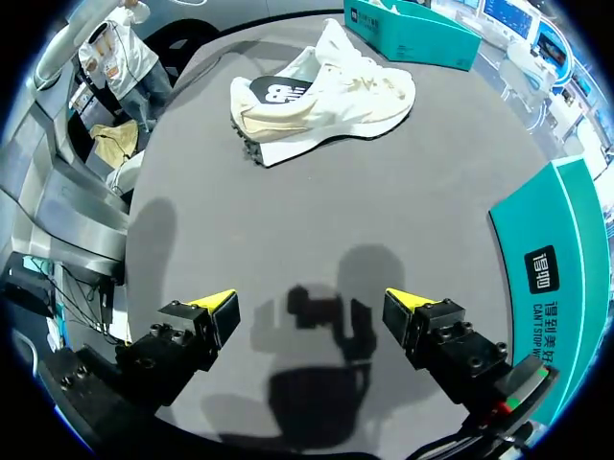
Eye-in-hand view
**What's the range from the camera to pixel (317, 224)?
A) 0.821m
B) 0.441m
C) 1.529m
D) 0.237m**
D) 0.237m

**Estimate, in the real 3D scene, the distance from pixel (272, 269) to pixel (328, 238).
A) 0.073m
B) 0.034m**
A) 0.073m

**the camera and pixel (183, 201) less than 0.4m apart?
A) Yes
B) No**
A) Yes

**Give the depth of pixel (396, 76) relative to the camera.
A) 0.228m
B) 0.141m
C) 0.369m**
A) 0.228m

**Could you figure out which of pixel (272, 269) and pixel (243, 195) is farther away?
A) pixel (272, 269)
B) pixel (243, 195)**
B) pixel (243, 195)

